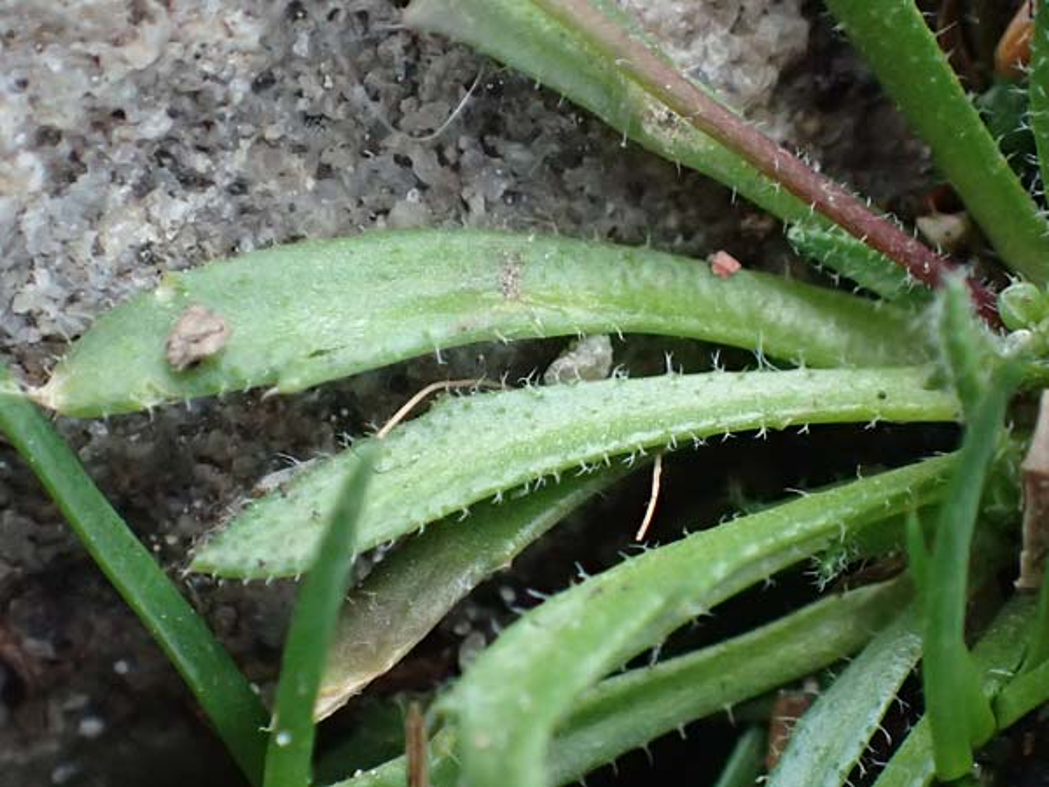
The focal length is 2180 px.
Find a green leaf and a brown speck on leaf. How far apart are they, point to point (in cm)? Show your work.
Green leaf: at (448, 308), depth ≈ 6.1 cm
Brown speck on leaf: at (196, 338), depth ≈ 5.8 cm
Offset in the image plane ≈ 0.7 cm
Depth offset = 6.1 − 5.8 = 0.3 cm
Straight-line distance = √(offset in the image plane² + depth offset²) = √(0.7² + 0.3²) = 0.8 cm
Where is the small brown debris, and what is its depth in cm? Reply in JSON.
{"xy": [651, 499], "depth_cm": 6.4}
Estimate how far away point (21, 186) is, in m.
0.060
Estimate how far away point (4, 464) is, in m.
0.063
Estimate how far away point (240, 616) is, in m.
0.066
